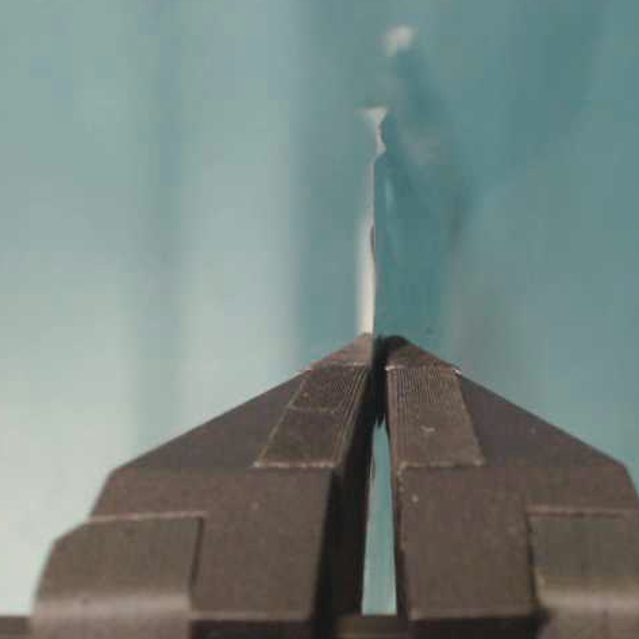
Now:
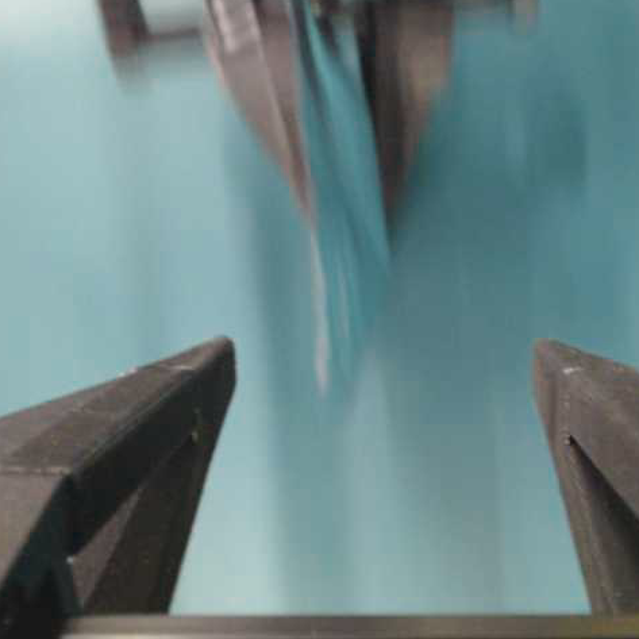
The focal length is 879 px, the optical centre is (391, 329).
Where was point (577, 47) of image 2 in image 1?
out of view
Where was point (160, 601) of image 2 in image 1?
on the gripper
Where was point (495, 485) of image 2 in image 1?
hidden
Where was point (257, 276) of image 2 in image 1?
[298, 197]
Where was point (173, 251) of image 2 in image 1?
[201, 156]
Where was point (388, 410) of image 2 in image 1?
hidden
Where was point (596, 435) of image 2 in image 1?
on the gripper
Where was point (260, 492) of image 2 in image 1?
hidden
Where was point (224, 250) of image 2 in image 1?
[263, 162]
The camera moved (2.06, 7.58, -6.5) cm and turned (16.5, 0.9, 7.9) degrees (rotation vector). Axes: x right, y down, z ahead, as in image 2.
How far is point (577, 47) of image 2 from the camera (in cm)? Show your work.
Same point in image 1: out of view, so can't triangulate
Estimated depth ≈ 39.3 cm
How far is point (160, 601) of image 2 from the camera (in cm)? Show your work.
Same point in image 1: it moves with the camera, so can't triangulate
Estimated depth ≈ 12.1 cm
